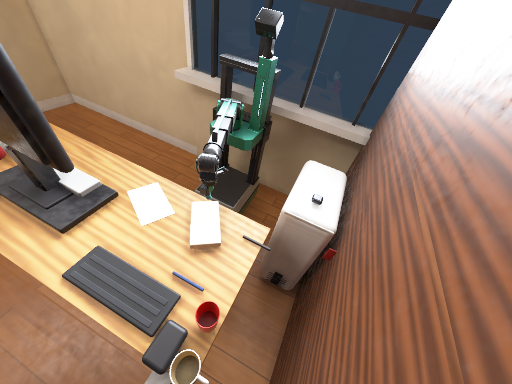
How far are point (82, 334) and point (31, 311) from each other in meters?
0.369

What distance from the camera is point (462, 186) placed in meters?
0.410

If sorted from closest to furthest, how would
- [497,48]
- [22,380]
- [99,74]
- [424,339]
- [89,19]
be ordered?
[424,339], [497,48], [22,380], [89,19], [99,74]

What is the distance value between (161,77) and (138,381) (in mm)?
2456

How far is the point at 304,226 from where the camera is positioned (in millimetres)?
1046

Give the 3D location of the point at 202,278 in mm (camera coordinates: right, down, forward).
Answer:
(-223, 360, 847)

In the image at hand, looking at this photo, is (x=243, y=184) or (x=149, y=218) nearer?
(x=149, y=218)

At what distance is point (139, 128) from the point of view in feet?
9.029

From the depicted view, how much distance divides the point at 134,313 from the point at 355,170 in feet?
4.794

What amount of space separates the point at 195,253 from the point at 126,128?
2624 mm

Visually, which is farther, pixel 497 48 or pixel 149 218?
pixel 149 218

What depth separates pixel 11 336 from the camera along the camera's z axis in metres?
1.171

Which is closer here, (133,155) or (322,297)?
(322,297)

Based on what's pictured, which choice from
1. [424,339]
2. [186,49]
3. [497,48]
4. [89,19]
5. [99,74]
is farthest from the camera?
[99,74]

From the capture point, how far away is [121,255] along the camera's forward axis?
2.823ft

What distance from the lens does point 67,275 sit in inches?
29.97

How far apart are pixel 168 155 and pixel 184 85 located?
0.852m

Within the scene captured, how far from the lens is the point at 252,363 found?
125.6cm

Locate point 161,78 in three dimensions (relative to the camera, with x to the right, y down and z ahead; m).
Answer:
(-0.979, -1.176, 2.110)

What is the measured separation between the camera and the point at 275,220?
2063mm

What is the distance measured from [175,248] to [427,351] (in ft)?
2.857

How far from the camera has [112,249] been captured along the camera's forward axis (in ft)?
2.860

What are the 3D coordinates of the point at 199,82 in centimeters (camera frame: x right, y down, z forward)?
(-48.7, -94.4, 175.6)
